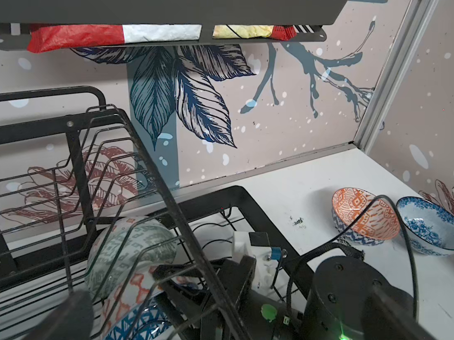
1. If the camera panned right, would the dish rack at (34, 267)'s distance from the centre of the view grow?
yes
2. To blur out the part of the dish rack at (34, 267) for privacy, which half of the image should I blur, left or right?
left
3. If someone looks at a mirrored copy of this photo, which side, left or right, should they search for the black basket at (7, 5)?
right
